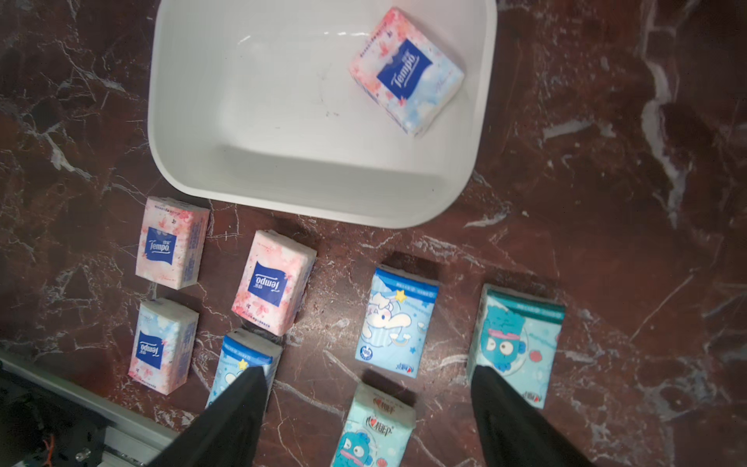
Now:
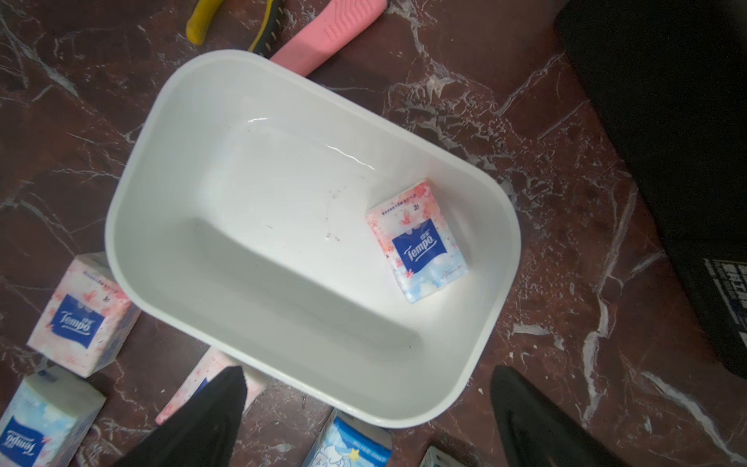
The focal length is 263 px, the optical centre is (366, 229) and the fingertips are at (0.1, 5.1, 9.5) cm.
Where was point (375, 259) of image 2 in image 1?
[375, 118]
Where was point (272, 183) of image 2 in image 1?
[270, 90]
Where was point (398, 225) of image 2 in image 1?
[378, 60]
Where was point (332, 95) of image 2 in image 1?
out of view
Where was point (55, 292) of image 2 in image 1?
[142, 228]
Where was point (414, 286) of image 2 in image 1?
[410, 112]
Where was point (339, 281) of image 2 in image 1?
[348, 152]
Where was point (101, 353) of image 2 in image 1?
[182, 268]
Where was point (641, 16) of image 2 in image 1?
out of view
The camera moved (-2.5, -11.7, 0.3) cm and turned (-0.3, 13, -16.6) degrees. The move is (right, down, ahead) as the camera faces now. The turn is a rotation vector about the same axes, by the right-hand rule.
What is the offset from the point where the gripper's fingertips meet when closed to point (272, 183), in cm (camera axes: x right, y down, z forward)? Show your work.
Same point in image 1: (270, 90)
Lens distortion: small
Without the rotation = (270, 90) rotated by (0.3, -13, 16.6) degrees = (247, 41)
Shift in y = 41 − 183 = -142 px
Pixels from centre = 41 − 229 = -188 px
Depth = (focal length × move down − pixels from centre × move ahead) / shift = (263 × (-11.7) − (-188) × 0.3) / (-142) = (-3077.1 − (-56.4)) / (-142) = -3020.7 / (-142) = 21.3 cm
Right of the camera ≈ -7.6 cm
Down from the camera ≈ -3.5 cm
From the fingertips = (right, down, depth) − fingertips = (-7.6, -3.5, 21.3) − (0.1, 5.1, 9.5) = (-7.7, -8.6, 11.8) cm
If I closed now, would that point be between the fingertips? no
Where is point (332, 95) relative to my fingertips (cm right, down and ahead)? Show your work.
Same point in image 1: out of view, so can't triangulate
Depth ≈ 16.1 cm
Right of the camera ≈ -2.1 cm
Down from the camera ≈ -7.7 cm
From the fingertips = (right, down, depth) − fingertips = (-2.1, -7.7, 16.1) − (0.1, 5.1, 9.5) = (-2.2, -12.8, 6.6) cm
If I closed now, would that point be between the fingertips? no
